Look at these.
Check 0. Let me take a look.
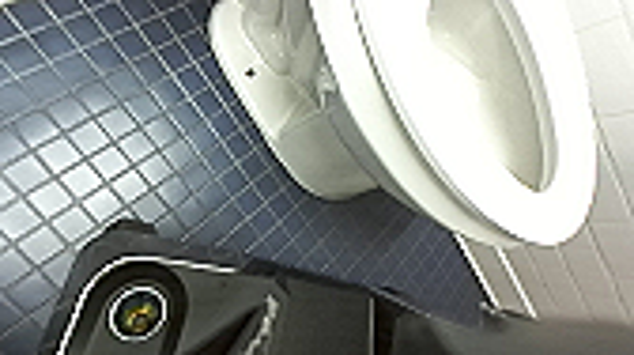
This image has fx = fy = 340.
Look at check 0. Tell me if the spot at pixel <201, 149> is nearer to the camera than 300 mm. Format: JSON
{"answer": false}
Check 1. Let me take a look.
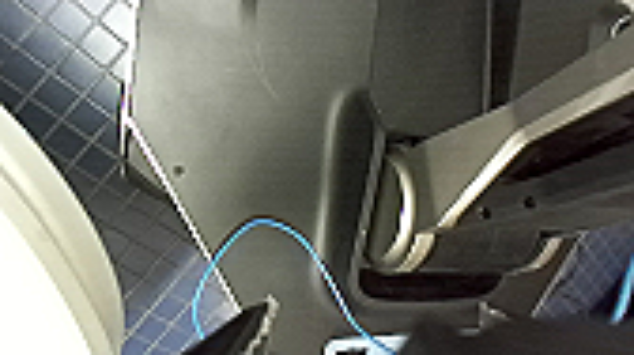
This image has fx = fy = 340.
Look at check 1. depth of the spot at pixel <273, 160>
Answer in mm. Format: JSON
{"answer_mm": 332}
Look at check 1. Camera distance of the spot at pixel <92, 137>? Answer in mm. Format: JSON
{"answer_mm": 548}
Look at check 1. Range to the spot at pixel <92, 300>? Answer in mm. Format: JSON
{"answer_mm": 204}
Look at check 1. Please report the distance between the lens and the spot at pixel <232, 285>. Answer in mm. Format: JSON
{"answer_mm": 336}
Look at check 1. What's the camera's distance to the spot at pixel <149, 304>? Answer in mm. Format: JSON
{"answer_mm": 642}
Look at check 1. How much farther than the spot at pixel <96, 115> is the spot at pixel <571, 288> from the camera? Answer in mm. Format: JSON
{"answer_mm": 483}
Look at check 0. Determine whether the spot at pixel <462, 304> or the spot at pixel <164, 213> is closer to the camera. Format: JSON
{"answer": "spot at pixel <164, 213>"}
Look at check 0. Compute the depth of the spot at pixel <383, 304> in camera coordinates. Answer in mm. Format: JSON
{"answer_mm": 562}
